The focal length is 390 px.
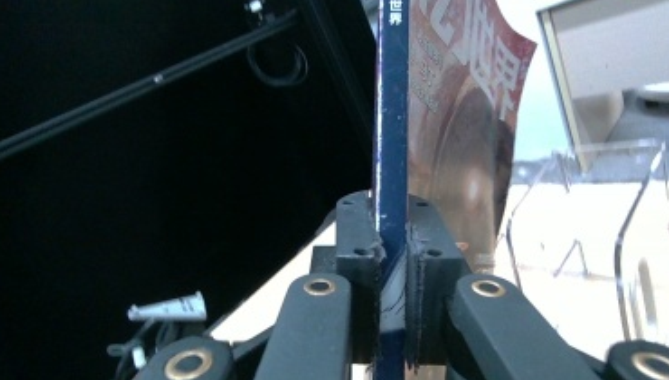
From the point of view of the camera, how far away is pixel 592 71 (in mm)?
1362

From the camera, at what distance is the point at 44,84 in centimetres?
119.7

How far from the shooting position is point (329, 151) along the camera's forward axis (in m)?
1.862

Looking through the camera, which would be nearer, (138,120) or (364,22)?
(138,120)

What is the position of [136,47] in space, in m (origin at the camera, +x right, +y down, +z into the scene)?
(-0.658, -0.472, 1.336)

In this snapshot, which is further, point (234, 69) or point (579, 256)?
point (234, 69)

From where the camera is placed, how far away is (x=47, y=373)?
4.066ft

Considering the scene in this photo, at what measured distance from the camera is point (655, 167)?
27.5 cm

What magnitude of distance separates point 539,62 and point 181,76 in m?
1.326

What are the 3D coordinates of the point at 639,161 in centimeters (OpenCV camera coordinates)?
(25.2, -2.3, 31.5)

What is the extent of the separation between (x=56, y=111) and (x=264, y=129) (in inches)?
27.85

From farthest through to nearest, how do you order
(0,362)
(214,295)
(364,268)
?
(214,295), (0,362), (364,268)

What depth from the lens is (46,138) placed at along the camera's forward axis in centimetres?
119.5

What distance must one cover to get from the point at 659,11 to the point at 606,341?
130.6 centimetres

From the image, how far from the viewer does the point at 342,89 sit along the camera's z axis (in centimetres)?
177.4

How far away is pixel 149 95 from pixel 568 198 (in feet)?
4.435

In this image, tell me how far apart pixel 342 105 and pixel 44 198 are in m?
1.181

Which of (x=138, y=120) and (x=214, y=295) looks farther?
(x=214, y=295)

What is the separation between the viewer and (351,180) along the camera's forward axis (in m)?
1.947

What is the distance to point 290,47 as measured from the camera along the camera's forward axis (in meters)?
1.704

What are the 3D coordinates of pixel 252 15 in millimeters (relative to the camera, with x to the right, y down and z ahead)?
(-322, -687, 1572)

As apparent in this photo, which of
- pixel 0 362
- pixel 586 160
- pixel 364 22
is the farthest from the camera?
pixel 364 22

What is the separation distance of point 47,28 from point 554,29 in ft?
5.371
